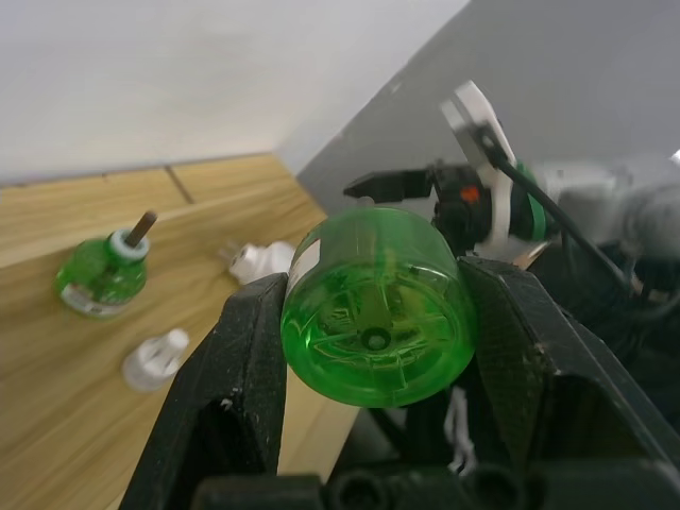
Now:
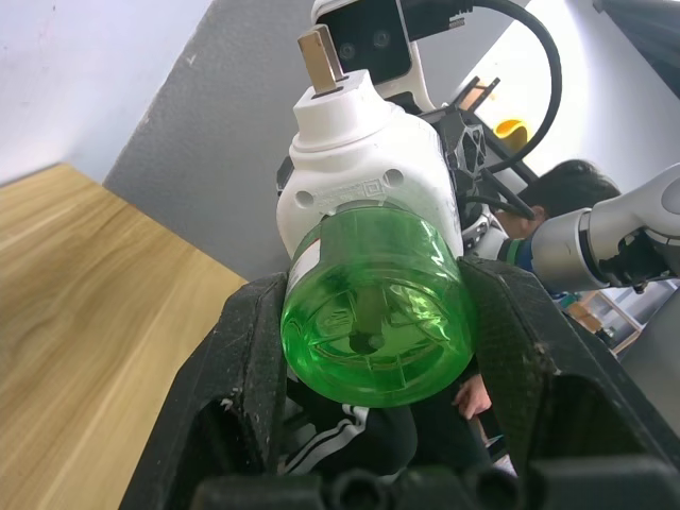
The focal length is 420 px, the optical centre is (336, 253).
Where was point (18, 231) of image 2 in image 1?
[231, 194]
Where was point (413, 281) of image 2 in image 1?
moved
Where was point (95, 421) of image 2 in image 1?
hidden
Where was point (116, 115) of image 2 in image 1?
[321, 123]
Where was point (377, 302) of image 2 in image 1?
moved
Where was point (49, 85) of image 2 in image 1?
[289, 81]
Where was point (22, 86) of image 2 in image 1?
[273, 77]
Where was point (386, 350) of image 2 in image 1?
moved
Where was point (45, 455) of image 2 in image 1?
hidden
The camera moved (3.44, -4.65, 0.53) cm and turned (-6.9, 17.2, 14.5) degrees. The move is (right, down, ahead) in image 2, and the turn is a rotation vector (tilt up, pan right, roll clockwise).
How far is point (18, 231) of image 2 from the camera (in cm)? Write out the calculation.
Same point in image 1: (231, 194)
Lens distortion: small
Corrected for the turn = (231, 194) rotated by (6.9, -17.2, -14.5) degrees = (57, 180)
Parallax in y = 180 − 231 = -51 px
Pixels from centre = 180 − 253 = -73 px
Depth = (focal length × move down − pixels from centre × move ahead) / parallax = (420 × (-4.65) − (-73) × 0.53) / (-51) = (-1953 − (-38.69)) / (-51) = -1914.31 / (-51) = 37.5 cm
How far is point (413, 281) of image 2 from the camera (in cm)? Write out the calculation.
Same point in image 1: it moved, so can't triangulate
Depth ≈ 8.6 cm
